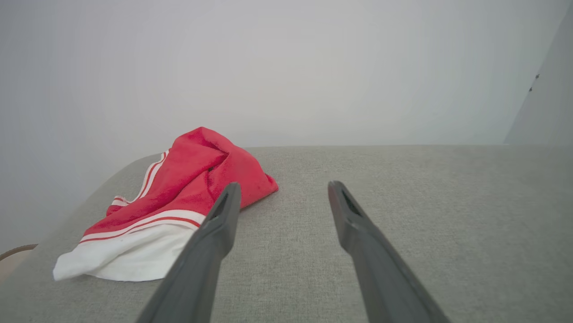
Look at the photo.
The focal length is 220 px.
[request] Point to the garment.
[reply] [178, 202]
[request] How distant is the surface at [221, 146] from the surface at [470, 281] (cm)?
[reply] 30.7 cm
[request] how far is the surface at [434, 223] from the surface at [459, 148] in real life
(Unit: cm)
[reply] 24.3 cm
